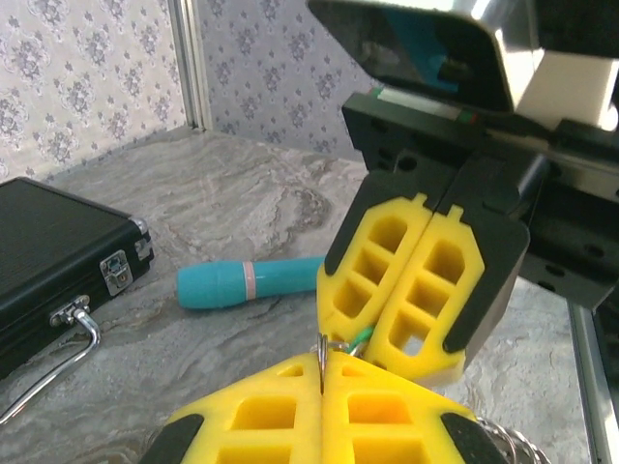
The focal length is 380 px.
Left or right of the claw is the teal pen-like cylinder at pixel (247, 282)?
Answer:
I'd say left.
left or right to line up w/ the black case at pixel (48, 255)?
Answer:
I'd say left.
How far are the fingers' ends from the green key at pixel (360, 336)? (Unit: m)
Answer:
Estimated at 0.024 metres.
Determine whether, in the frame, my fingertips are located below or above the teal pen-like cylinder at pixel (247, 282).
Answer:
In the frame, the fingertips are below the teal pen-like cylinder at pixel (247, 282).
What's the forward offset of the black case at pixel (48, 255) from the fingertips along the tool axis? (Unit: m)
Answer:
Roughly 0.215 metres.
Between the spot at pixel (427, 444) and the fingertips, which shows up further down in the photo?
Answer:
The spot at pixel (427, 444) is further down in the photo.
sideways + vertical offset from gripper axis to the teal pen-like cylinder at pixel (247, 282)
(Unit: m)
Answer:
Move the gripper 0.066 metres to the left and 0.123 metres down.
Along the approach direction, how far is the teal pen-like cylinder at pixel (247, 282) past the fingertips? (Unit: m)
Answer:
0.229 metres in the pointing direction.
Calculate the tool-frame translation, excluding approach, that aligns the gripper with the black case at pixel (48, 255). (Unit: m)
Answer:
Aligning the claw with the black case at pixel (48, 255) in the tool frame takes 0.235 metres to the left and 0.088 metres down.
